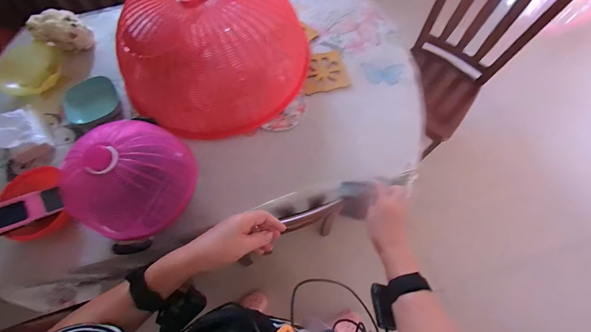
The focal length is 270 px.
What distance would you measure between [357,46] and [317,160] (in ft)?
1.39

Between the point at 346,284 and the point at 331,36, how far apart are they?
1.10 metres

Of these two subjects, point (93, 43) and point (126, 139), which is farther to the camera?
point (93, 43)

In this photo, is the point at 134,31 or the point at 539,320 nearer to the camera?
the point at 134,31

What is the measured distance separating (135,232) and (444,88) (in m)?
1.47

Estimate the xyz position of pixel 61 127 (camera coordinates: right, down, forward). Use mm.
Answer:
(-670, -112, 780)

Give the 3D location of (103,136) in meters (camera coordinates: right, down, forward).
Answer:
(-0.374, -0.058, 0.531)

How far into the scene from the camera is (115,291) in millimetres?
358

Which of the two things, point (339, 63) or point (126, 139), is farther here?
point (339, 63)

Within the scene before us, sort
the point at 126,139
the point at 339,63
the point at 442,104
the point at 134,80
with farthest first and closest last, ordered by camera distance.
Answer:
the point at 442,104 → the point at 339,63 → the point at 134,80 → the point at 126,139

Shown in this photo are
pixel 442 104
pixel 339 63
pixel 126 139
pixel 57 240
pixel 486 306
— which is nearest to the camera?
pixel 126 139

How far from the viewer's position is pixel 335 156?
2.413 feet

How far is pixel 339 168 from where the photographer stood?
73.1 centimetres

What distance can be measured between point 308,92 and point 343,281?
0.97 m

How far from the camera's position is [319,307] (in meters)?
1.14

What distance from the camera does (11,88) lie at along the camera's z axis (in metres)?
0.77

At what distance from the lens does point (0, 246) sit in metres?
0.62

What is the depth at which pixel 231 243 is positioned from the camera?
0.39 metres

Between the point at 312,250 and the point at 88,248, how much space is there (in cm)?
94.2

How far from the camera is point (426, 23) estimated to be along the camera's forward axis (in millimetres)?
1246

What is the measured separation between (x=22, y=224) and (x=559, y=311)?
225.5cm

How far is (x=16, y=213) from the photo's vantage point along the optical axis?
63.1 centimetres

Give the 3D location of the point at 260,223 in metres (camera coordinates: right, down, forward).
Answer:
(-0.055, 0.090, 0.430)
